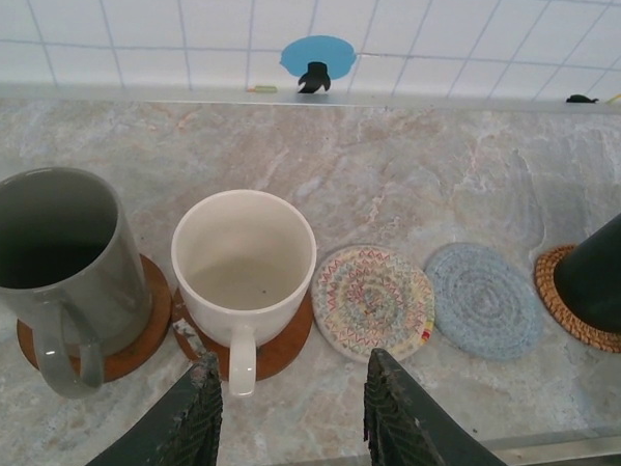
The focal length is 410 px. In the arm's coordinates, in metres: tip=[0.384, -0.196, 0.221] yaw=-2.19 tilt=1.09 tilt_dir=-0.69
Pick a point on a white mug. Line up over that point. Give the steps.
White mug: at (244, 246)
Spot straight below the gripper: (249, 461)
Gap right in the image ~ -0.014 m
Gap up in the image ~ 0.126 m
Image right, in the arm's axes = (cos(yaw), sin(yaw)) = (cos(-2.19), sin(-2.19)) = (-0.580, -0.814)
Image up, in the arm's axes = (-sin(yaw), cos(yaw)) = (0.814, -0.580)
Move = gap right * image right + gap up * image up = -0.014 * (-0.580, -0.814) + 0.126 * (0.814, -0.580) = (0.111, -0.062) m
Target = tip + move = (0.384, -0.196) + (0.111, -0.062) = (0.495, -0.258) m
Length of the move = sqrt(0.111**2 + (-0.062)**2) = 0.127 m
Lined up before moving (within 0.02 m)? 0.127 >= 0.02, so no
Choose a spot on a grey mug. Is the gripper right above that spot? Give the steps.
Grey mug: at (46, 241)
Spot straight below the gripper: (249, 461)
Gap right in the image ~ -0.143 m
Gap up in the image ~ 0.116 m
Image right, in the arm's axes = (cos(yaw), sin(yaw)) = (cos(-2.19), sin(-2.19)) = (-0.580, -0.814)
Image up, in the arm's axes = (-sin(yaw), cos(yaw)) = (0.814, -0.580)
Move = gap right * image right + gap up * image up = -0.143 * (-0.580, -0.814) + 0.116 * (0.814, -0.580) = (0.177, 0.049) m
Target = tip + move = (0.384, -0.196) + (0.177, 0.049) = (0.561, -0.147) m
Length of the move = sqrt(0.177**2 + 0.049**2) = 0.184 m
Lined up (within 0.02 m)? 0.184 >= 0.02, so no
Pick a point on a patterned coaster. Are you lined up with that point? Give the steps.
Patterned coaster: at (373, 300)
Spot straight below the gripper: (249, 461)
Gap right in the image ~ 0.096 m
Gap up in the image ~ 0.119 m
Image right, in the arm's axes = (cos(yaw), sin(yaw)) = (cos(-2.19), sin(-2.19)) = (-0.580, -0.814)
Image up, in the arm's axes = (-sin(yaw), cos(yaw)) = (0.814, -0.580)
Move = gap right * image right + gap up * image up = 0.096 * (-0.580, -0.814) + 0.119 * (0.814, -0.580) = (0.041, -0.147) m
Target = tip + move = (0.384, -0.196) + (0.041, -0.147) = (0.425, -0.343) m
Length of the move = sqrt(0.041**2 + (-0.147)**2) = 0.153 m
Lined up (within 0.02 m)? 0.153 >= 0.02, so no
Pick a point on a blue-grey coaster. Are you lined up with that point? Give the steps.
Blue-grey coaster: at (488, 307)
Spot straight below the gripper: (249, 461)
Gap right in the image ~ 0.199 m
Gap up in the image ~ 0.117 m
Image right, in the arm's axes = (cos(yaw), sin(yaw)) = (cos(-2.19), sin(-2.19)) = (-0.580, -0.814)
Image up, in the arm's axes = (-sin(yaw), cos(yaw)) = (0.814, -0.580)
Move = gap right * image right + gap up * image up = 0.199 * (-0.580, -0.814) + 0.117 * (0.814, -0.580) = (-0.020, -0.230) m
Target = tip + move = (0.384, -0.196) + (-0.020, -0.230) = (0.364, -0.426) m
Length of the move = sqrt((-0.020)**2 + (-0.230)**2) = 0.231 m
Lined up (within 0.02 m)? 0.231 >= 0.02, so no
